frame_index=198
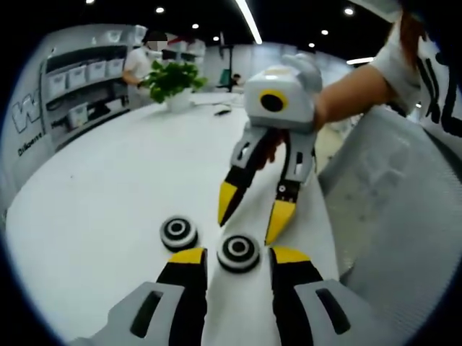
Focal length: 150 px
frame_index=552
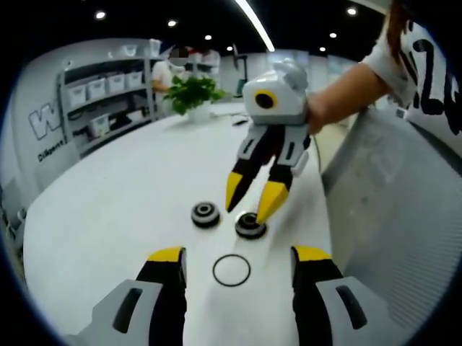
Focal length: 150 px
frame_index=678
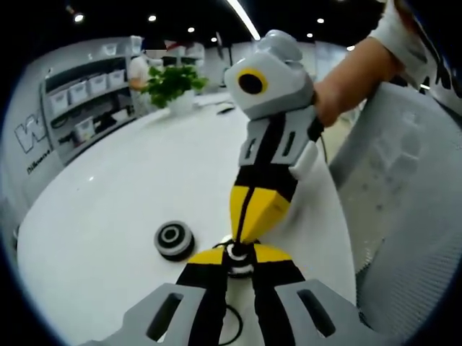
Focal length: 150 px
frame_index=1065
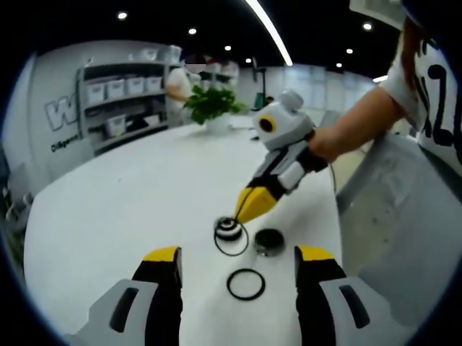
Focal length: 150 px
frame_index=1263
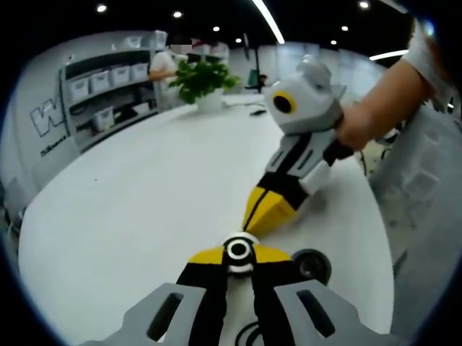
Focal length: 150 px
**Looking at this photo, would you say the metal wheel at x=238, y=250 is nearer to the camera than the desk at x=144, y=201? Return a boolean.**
True

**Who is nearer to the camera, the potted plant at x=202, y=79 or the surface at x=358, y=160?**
surface at x=358, y=160

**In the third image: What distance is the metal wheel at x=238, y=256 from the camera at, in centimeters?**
11.7

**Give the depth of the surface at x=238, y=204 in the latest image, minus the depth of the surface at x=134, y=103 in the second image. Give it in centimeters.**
-193.6

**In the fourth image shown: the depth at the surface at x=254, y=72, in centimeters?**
180.0

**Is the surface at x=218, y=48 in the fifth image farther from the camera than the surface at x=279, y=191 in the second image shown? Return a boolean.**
True

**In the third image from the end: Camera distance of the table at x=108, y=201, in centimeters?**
21.4

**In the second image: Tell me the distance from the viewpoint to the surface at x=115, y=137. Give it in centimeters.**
186.5

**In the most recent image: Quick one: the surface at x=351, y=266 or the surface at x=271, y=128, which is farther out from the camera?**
surface at x=271, y=128

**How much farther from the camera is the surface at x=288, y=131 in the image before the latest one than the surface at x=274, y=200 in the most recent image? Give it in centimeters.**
5.9

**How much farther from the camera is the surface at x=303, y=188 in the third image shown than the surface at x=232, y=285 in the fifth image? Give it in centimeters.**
9.4

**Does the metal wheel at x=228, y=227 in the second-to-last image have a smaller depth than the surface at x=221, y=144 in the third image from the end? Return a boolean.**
True

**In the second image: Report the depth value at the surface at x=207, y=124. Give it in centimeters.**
80.3

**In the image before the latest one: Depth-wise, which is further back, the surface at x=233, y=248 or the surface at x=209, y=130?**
surface at x=209, y=130

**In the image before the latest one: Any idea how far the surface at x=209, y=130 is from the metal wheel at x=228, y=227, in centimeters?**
79.8

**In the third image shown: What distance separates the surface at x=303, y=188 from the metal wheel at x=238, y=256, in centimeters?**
13.7

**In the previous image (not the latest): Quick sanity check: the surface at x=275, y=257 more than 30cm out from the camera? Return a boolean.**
False

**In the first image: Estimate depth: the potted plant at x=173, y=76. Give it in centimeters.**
58.5

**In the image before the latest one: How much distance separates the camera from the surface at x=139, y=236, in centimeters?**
21.0

